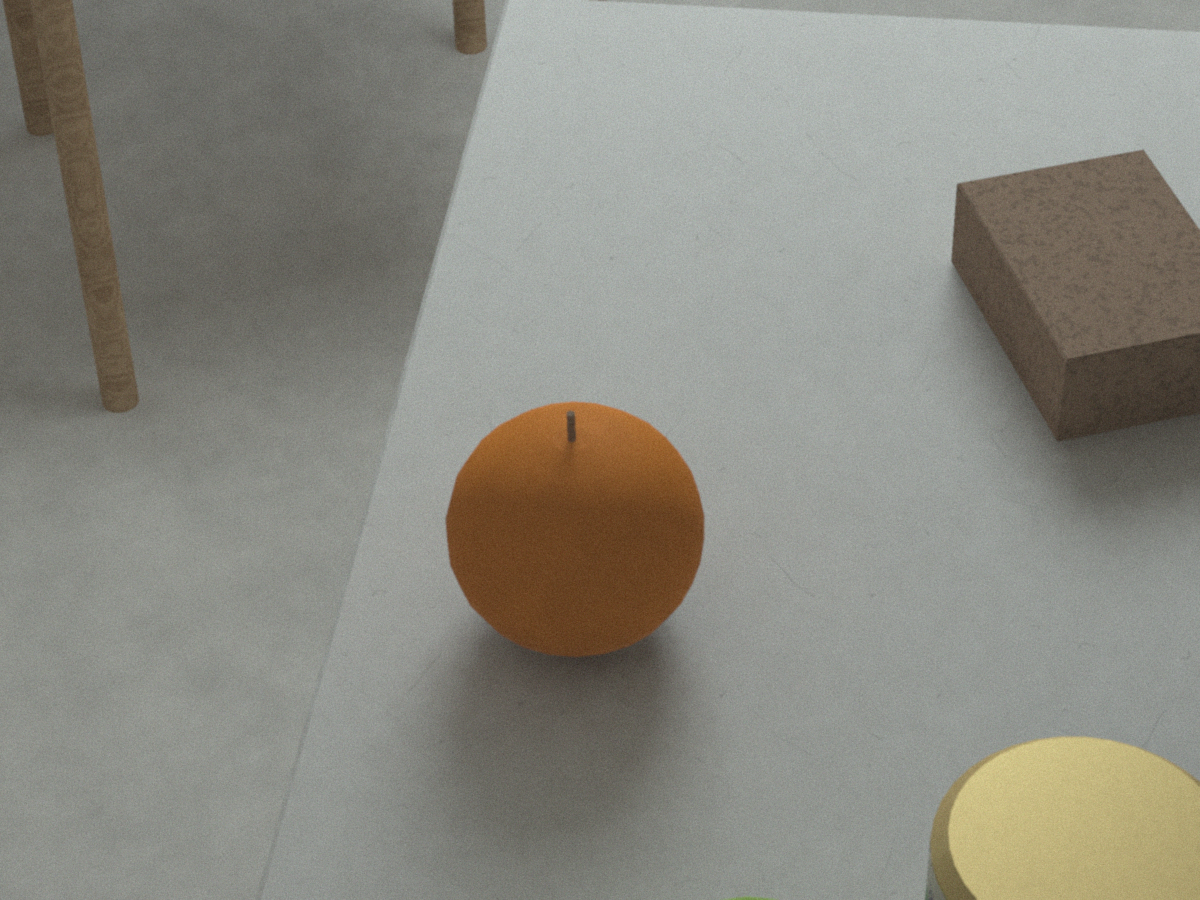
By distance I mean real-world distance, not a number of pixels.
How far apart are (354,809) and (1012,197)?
0.326 metres

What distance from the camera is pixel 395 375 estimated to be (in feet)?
7.325

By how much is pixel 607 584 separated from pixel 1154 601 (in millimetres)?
179

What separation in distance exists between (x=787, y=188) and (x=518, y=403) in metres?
0.153

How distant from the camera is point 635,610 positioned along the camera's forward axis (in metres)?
0.855

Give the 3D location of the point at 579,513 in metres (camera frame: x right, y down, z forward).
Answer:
(-0.006, 0.018, 0.842)

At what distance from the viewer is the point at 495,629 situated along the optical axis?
0.874 metres

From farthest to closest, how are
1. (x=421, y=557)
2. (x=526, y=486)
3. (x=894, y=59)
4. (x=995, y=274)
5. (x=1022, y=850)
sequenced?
(x=894, y=59)
(x=995, y=274)
(x=421, y=557)
(x=526, y=486)
(x=1022, y=850)

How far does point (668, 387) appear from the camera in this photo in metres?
0.984

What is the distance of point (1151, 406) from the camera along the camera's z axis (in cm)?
95.9

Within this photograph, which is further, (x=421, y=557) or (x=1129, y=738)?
(x=421, y=557)

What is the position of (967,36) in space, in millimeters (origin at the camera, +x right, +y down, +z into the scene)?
(144, -162, 1139)

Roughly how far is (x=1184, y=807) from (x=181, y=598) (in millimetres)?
1428

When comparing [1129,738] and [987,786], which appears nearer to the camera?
[987,786]

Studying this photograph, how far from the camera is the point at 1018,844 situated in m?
0.687

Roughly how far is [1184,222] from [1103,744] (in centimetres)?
32.4

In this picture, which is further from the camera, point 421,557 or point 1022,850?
point 421,557

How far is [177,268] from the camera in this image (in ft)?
7.673

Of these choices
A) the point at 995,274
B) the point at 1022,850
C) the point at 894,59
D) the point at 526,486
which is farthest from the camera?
the point at 894,59

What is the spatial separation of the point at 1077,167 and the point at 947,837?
0.384 meters

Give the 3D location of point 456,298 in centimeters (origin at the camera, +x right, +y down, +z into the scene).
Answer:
(-5.0, -5.3, 102.3)

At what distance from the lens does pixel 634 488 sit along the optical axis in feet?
2.785

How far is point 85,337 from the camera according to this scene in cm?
227.6
